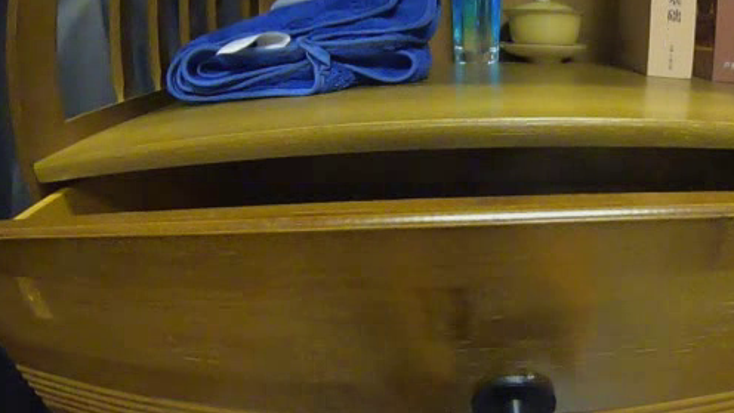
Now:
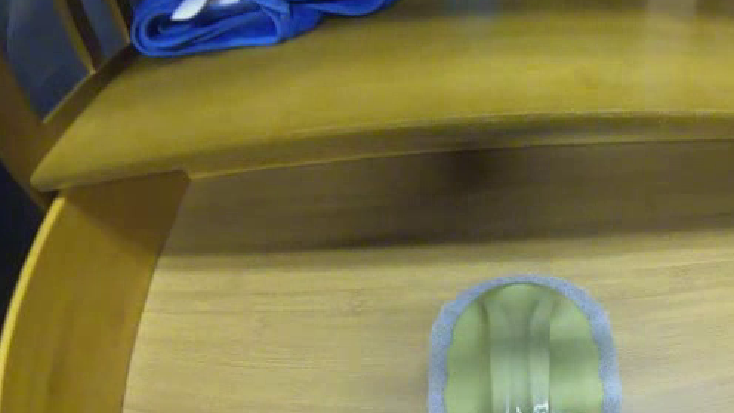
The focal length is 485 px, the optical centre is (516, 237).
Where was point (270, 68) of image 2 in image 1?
[303, 105]
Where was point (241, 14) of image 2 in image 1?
[281, 64]
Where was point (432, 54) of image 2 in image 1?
[461, 98]
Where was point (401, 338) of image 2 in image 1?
hidden
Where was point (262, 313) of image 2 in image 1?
hidden
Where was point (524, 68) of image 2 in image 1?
[548, 104]
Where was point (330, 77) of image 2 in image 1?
[364, 107]
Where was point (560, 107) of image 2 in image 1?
[586, 119]
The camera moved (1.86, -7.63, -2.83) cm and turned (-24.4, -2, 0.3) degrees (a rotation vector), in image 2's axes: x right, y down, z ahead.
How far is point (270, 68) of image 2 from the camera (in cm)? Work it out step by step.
In image 1: (303, 105)
Lens distortion: too large to triangulate
Estimated depth: about 22.1 cm
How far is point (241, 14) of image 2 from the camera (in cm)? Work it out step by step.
In image 1: (281, 64)
Lens distortion: too large to triangulate
Estimated depth: about 22.6 cm
